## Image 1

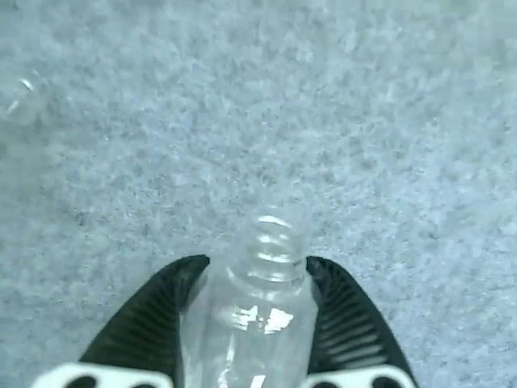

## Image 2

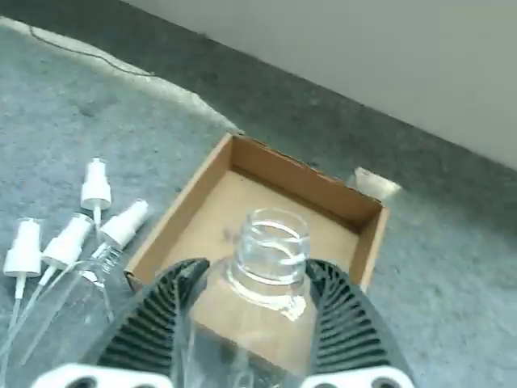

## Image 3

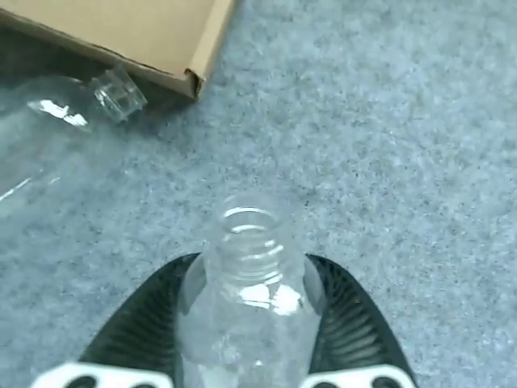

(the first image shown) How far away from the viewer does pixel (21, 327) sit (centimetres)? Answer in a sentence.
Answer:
The z-distance from the camera to pixel (21, 327) is 18.0 centimetres.
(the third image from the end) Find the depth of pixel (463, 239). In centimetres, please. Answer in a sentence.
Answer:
Pixel (463, 239) appears at a camera distance of 17.0 centimetres.
